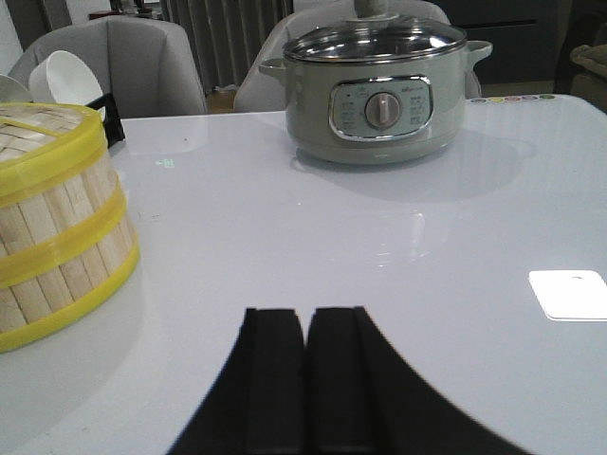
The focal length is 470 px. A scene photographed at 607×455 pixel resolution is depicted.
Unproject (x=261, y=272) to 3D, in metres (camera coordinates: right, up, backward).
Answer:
(-0.036, -0.051, -0.426)

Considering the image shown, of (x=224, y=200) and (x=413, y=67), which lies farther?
(x=224, y=200)

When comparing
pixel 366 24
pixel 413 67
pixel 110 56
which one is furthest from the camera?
pixel 110 56

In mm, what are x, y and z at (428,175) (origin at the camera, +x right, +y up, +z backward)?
(157, 50, -574)

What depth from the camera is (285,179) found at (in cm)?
60.1

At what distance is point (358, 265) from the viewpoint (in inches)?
16.62

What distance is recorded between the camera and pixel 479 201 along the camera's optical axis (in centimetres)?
50.9

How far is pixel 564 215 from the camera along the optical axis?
468 millimetres

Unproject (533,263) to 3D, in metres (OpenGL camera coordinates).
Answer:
(0.200, -0.041, -0.404)

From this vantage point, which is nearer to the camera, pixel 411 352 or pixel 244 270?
pixel 411 352

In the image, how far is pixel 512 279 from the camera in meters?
0.39

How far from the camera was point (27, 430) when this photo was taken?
298 millimetres

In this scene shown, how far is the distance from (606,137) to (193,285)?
0.58 meters

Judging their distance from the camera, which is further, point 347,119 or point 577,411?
point 347,119

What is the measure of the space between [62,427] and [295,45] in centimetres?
53.3

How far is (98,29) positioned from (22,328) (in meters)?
0.86

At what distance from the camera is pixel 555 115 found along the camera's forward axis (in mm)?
723

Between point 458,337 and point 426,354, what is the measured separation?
0.03 m

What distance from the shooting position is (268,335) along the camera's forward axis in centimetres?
10.3

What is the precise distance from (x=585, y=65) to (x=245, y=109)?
1.17 meters

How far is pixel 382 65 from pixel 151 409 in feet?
1.35

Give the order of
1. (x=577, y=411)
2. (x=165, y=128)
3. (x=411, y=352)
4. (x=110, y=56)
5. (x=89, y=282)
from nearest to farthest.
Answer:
1. (x=577, y=411)
2. (x=411, y=352)
3. (x=89, y=282)
4. (x=165, y=128)
5. (x=110, y=56)

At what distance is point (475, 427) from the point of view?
2.70 inches
